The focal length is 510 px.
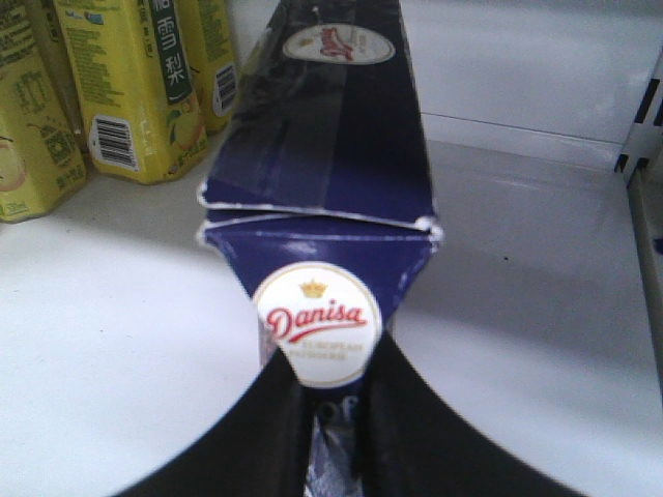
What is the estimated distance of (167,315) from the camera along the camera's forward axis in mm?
227

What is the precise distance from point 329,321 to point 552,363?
15.6 cm

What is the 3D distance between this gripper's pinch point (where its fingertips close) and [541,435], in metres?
0.104

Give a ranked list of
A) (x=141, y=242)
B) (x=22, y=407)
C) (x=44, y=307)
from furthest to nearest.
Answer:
1. (x=141, y=242)
2. (x=44, y=307)
3. (x=22, y=407)

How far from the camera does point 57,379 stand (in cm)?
19.9

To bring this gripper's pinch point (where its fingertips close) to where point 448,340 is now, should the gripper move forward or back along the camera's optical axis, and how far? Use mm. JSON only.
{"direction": "forward", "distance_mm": 97}

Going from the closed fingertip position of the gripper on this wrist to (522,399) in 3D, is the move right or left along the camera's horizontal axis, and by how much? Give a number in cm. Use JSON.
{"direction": "right", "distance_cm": 7.1}

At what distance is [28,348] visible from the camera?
211mm

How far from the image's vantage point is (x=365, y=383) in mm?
95

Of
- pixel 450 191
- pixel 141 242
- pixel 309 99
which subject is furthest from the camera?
pixel 450 191

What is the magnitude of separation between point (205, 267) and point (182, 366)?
2.36 inches

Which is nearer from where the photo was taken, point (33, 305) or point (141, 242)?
point (33, 305)

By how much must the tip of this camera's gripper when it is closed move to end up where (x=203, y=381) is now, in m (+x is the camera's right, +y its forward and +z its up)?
(-0.050, 0.078, -0.027)

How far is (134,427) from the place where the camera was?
18.3cm

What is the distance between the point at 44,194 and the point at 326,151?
24.1 cm

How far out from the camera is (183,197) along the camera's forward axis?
0.302 metres

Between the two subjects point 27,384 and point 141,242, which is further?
point 141,242

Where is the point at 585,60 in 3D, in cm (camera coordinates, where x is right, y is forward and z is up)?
(14.9, 30.5, 10.2)

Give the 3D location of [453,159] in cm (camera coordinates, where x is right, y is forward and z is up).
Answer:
(8.1, 34.4, 4.9)

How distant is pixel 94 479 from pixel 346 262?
0.456 feet

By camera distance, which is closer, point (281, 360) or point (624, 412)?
point (281, 360)

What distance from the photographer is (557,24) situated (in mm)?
300

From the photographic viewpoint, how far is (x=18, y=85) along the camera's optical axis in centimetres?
25.0

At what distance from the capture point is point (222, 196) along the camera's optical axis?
86 millimetres

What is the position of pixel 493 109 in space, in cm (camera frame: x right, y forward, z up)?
(10.6, 34.1, 8.3)

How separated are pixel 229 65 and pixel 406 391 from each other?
0.320 meters
